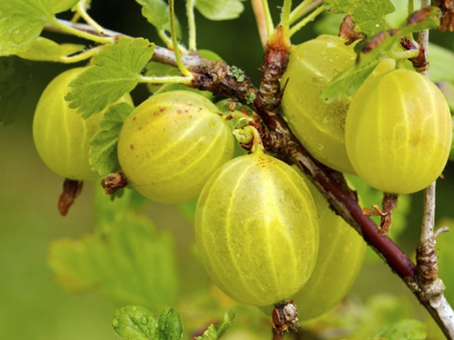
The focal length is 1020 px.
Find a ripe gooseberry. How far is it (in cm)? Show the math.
Location: (257, 229)
Opposite edges: (248, 153), (265, 304)
Size in pixels = √((265 - 248)² + (304 - 153)²) = 152 px
Actual size ≈ 2.4 cm
Depth = focal length × actual size / size in pixels = 1020 × 2.4 / 152 = 16.1 cm
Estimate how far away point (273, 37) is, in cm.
18.0
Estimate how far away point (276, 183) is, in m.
0.161
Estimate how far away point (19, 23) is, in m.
0.175
